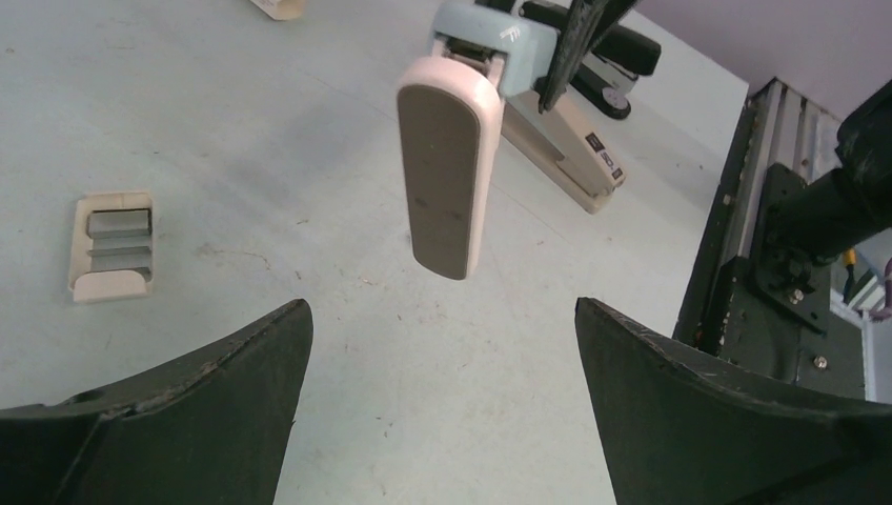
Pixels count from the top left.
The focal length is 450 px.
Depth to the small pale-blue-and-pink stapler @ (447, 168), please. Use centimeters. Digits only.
13.5
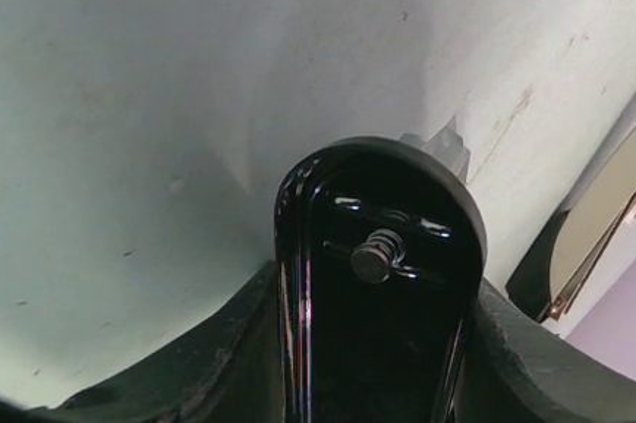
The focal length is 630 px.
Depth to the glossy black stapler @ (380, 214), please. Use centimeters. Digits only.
10.9
